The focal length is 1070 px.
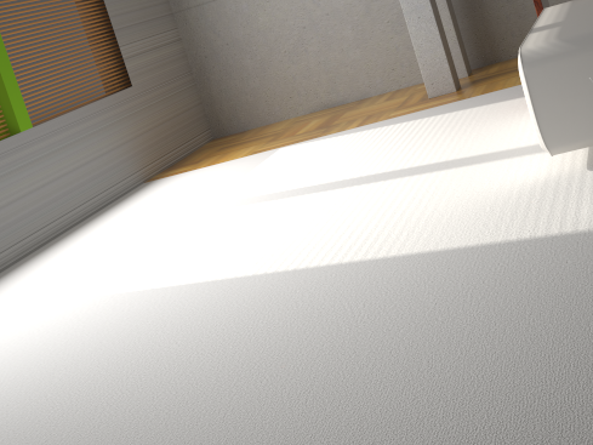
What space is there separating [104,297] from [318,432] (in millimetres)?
2197

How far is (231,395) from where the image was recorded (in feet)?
9.82

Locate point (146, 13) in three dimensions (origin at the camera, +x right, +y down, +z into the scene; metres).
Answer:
(-1.16, -1.61, 8.21)

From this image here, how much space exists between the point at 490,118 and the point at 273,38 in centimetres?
305

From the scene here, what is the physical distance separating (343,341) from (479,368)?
580 mm

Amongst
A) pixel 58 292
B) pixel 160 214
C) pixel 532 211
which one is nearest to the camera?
pixel 532 211

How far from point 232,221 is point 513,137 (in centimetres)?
143

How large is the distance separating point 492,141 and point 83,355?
236cm

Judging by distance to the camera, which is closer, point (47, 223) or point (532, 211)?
point (532, 211)

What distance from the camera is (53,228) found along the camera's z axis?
256 inches

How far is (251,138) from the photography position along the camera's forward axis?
26.8ft

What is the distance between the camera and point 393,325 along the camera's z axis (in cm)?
312

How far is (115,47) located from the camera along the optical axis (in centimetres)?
781

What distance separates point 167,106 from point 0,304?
3.39 metres

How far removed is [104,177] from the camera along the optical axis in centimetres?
715

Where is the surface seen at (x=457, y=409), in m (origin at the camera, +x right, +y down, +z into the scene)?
(0.36, 0.42, 2.45)

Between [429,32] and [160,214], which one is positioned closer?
[160,214]

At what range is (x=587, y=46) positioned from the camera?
3967 millimetres

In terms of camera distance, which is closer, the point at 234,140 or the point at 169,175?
the point at 169,175

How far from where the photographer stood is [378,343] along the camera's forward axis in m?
3.01

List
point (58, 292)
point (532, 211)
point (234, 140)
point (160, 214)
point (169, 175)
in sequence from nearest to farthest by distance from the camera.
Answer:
point (532, 211) < point (58, 292) < point (160, 214) < point (169, 175) < point (234, 140)

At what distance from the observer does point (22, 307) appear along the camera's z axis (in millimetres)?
4916

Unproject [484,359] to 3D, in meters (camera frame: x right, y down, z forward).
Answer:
(0.46, 0.33, 2.67)
